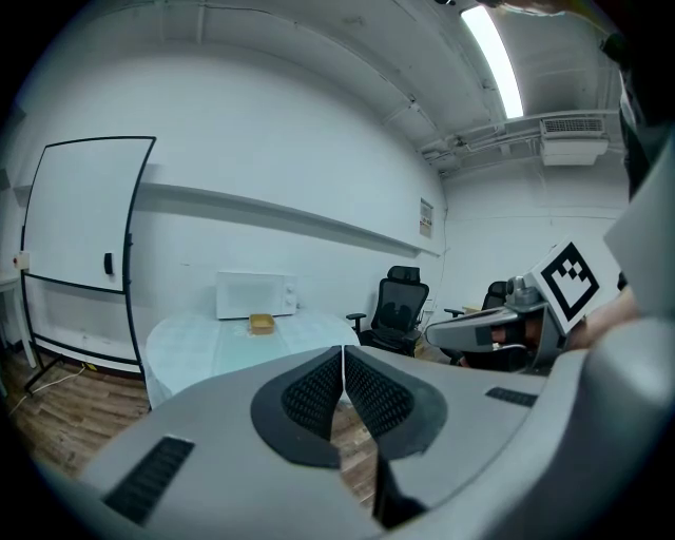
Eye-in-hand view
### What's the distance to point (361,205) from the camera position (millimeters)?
1475 millimeters

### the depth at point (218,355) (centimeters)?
43.2 centimeters

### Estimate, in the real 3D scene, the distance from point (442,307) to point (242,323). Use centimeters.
295.5 centimeters

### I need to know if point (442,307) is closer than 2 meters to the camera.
no

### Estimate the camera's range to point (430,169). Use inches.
90.8 inches

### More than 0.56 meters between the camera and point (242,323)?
yes

